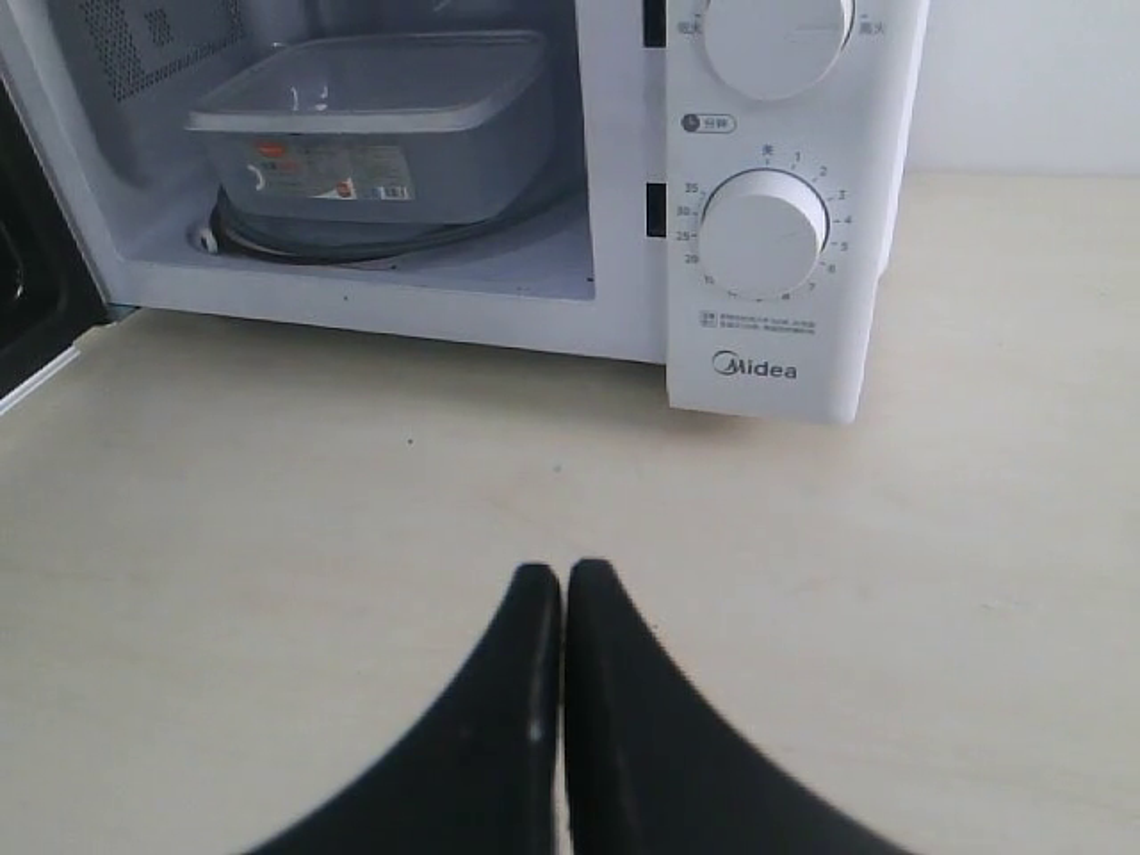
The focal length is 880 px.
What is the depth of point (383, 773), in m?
0.07
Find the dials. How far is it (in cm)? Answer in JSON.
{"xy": [765, 234], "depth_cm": 31.1}
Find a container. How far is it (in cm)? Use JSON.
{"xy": [374, 125], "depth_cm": 43.0}
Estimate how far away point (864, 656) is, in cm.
30.1
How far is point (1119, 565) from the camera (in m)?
0.32
